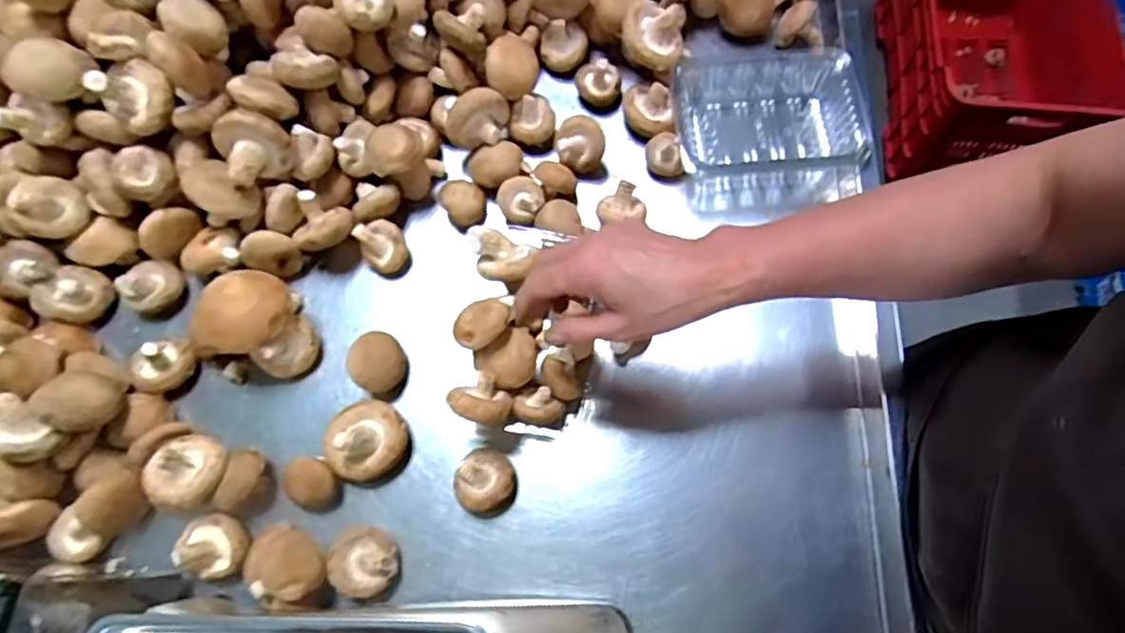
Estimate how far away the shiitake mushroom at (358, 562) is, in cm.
48.1
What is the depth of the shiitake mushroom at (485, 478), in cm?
50.4
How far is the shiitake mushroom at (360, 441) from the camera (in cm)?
50.1
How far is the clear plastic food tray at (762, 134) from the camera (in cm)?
63.1
